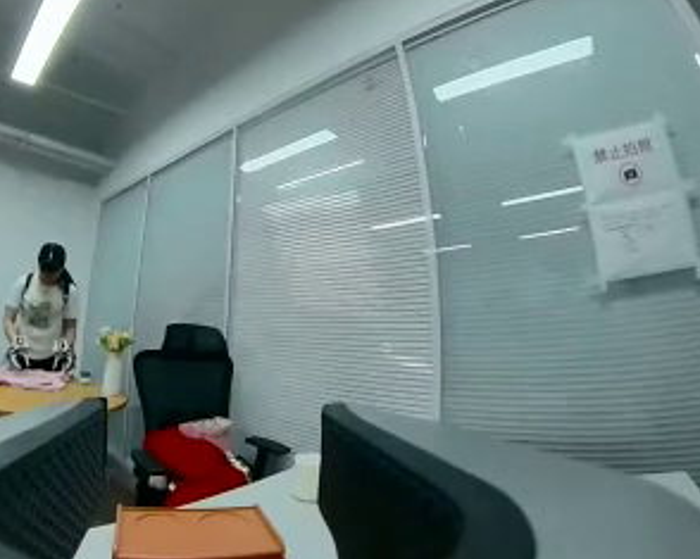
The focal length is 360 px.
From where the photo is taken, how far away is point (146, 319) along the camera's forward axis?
223.2 centimetres

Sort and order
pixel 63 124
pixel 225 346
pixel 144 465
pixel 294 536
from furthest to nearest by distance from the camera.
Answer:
pixel 63 124
pixel 225 346
pixel 144 465
pixel 294 536

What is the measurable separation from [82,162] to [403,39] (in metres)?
3.071

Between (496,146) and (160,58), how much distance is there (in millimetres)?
2936

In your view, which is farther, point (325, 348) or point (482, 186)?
point (325, 348)

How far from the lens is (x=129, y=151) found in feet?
9.028

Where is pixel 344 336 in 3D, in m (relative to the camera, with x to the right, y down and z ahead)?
(-0.019, 0.227, 1.474)

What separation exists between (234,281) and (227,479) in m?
0.973

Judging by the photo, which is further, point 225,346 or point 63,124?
point 63,124

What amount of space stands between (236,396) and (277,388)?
0.269 meters

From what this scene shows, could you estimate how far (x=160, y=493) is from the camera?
3.793ft

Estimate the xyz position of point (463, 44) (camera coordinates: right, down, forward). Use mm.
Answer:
(511, -909, 1326)

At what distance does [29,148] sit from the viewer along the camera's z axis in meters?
2.210

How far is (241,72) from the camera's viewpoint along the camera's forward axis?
6.597 feet

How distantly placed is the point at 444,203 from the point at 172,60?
276.7 centimetres

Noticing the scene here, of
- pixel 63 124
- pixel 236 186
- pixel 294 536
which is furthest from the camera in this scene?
pixel 63 124

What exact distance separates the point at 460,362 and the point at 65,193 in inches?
146.10

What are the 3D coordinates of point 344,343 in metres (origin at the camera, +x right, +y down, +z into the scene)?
(-0.018, 0.255, 1.471)

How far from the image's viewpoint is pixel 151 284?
2.255 metres

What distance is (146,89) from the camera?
2758 millimetres

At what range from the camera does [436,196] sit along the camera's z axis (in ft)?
4.454

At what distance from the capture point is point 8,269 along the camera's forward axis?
2.278 m

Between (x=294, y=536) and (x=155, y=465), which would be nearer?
(x=294, y=536)
